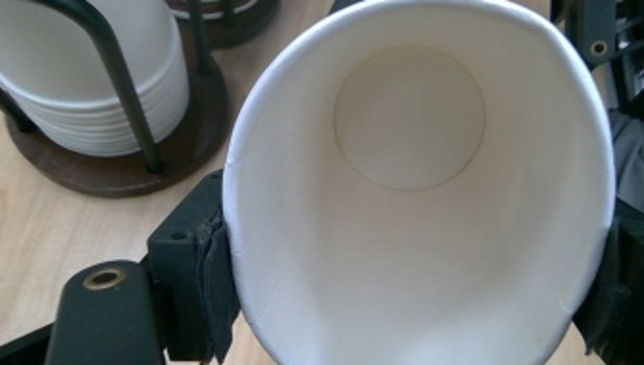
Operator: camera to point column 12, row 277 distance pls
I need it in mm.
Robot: 197
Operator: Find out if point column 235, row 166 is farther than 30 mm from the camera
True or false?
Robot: true
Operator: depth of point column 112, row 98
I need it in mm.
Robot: 176
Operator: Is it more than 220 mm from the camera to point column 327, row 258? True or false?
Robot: false
